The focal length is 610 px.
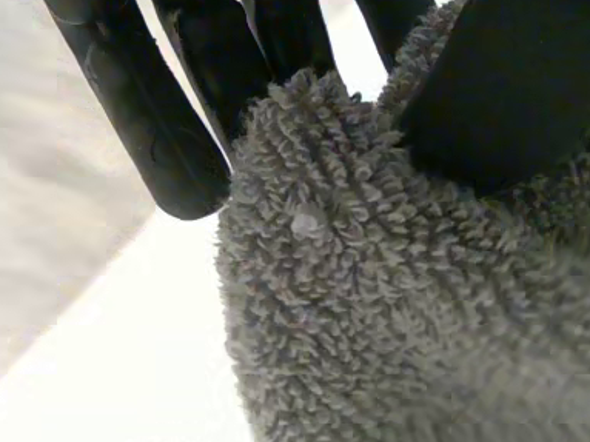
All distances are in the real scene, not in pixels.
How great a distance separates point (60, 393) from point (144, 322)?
77 mm

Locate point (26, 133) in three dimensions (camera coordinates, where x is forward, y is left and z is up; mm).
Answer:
(552, 234, 77)

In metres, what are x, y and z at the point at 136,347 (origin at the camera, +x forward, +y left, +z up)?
(0.432, 0.109, -0.087)

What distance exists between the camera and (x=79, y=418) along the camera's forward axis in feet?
1.354

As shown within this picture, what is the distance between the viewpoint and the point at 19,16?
0.546 m

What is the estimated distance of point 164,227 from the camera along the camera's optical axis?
0.573 metres

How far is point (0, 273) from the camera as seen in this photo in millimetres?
544

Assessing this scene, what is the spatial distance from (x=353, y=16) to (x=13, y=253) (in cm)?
44.2

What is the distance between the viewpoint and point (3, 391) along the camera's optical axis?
52.2cm

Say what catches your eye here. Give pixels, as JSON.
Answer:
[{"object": "towel", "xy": [524, 354]}]

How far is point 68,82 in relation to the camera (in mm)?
570

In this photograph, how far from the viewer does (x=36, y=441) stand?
42.8 centimetres

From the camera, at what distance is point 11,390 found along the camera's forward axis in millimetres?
515

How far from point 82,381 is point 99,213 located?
0.623 ft

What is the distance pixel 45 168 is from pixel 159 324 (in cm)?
21.5
